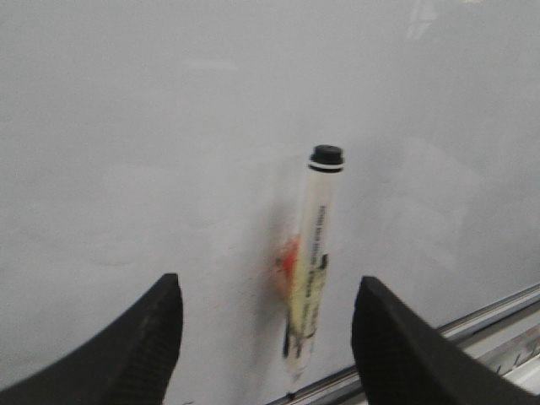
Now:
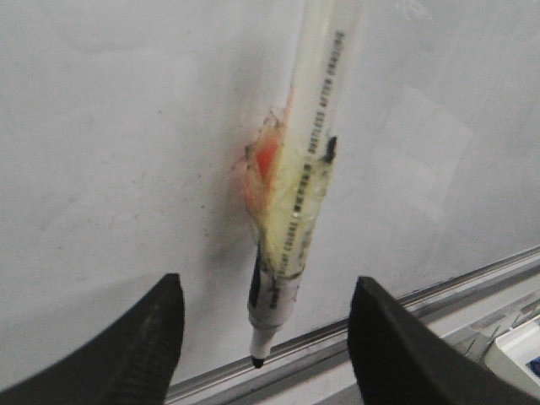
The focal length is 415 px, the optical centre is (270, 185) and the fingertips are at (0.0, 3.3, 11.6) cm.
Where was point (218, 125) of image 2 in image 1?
[260, 249]
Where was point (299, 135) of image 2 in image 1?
[305, 255]
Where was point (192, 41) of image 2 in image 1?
[247, 210]
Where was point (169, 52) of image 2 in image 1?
[236, 218]
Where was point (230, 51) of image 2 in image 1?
[267, 211]
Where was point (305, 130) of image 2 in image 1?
[308, 253]
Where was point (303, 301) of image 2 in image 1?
[318, 353]
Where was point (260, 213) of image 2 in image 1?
[286, 298]
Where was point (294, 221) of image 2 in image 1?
[307, 303]
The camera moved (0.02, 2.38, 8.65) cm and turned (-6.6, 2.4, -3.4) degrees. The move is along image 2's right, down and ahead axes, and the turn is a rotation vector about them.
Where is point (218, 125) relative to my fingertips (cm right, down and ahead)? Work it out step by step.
In image 1: (260, 249)
Lens distortion: small
With the camera's turn undone = (260, 249) rotated by (6.6, -2.4, 3.4) degrees = (240, 200)
Disparity in y = 200 − 125 = 75 px
Pixels from centre = 200 − 185 = 15 px
Depth = (focal length × move down − pixels from centre × move ahead) / disparity = (415 × 2.38 − 15 × 8.65) / 75 = (987.7 − 129.75) / 75 = 857.95 / 75 = 11.4 cm
Right of the camera = (x − centre x) × depth / focal length = (218 − 270) × 11.4 / 415 = -1.4 cm
Down from the camera = (y − centre y) × depth / focal length = (125 − 185) × 11.4 / 415 = -1.6 cm
From the fingertips = (right, down, depth) − fingertips = (-1.4, -1.6, 11.4) − (0.0, 3.3, 11.6) = (-1.4, -4.9, -0.2) cm
Would the fingertips close on that exact spot? no
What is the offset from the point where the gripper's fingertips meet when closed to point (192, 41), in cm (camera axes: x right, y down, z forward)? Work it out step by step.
In image 1: (247, 210)
Lens distortion: small
With the camera's turn undone = (247, 210) rotated by (6.6, -2.4, 3.4) degrees = (229, 160)
Disparity in y = 160 − 41 = 119 px
Pixels from centre = 160 − 185 = -25 px
Depth = (focal length × move down − pixels from centre × move ahead) / disparity = (415 × 2.38 − (-25) × 8.65) / 119 = (987.7 − (-216.25)) / 119 = 1203.95 / 119 = 10.1 cm
Right of the camera = (x − centre x) × depth / focal length = (192 − 270) × 10.1 / 415 = -1.9 cm
Down from the camera = (y − centre y) × depth / focal length = (41 − 185) × 10.1 / 415 = -3.5 cm
From the fingertips = (right, down, depth) − fingertips = (-1.9, -3.5, 10.1) − (0.0, 3.3, 11.6) = (-1.9, -6.8, -1.5) cm
Would the fingertips close on that exact spot? no
